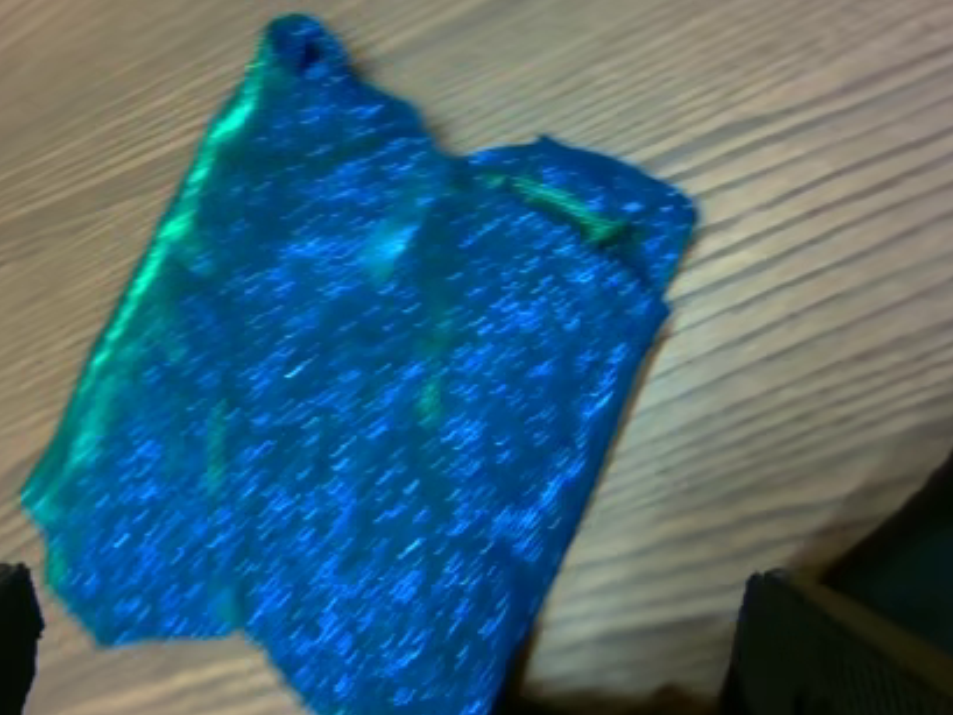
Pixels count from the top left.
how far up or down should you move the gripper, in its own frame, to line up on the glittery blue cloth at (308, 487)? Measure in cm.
10.1 down
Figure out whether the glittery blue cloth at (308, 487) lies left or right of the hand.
left
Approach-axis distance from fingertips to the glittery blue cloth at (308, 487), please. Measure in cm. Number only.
16.3
